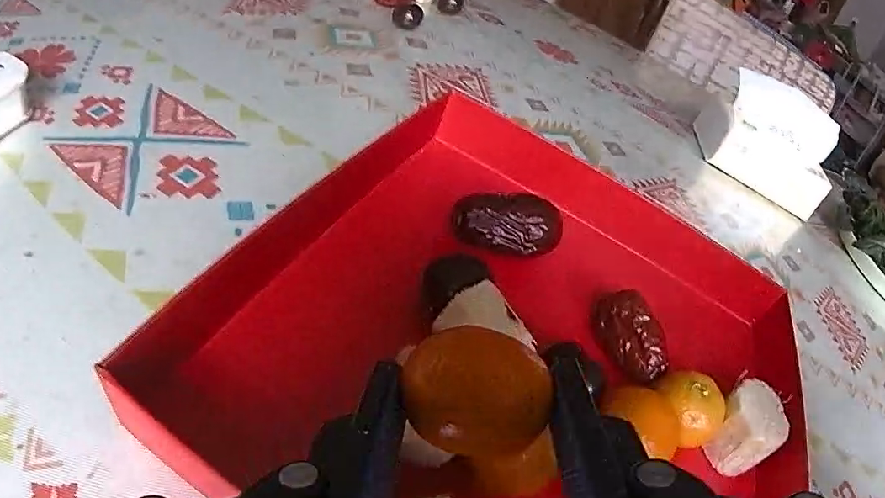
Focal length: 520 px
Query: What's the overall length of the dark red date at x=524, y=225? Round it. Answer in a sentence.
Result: It comes to about 5 cm.
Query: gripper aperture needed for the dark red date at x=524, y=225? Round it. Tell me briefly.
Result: 3 cm, roughly.
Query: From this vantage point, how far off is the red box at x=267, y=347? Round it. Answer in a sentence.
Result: The red box at x=267, y=347 sits about 17 cm away.
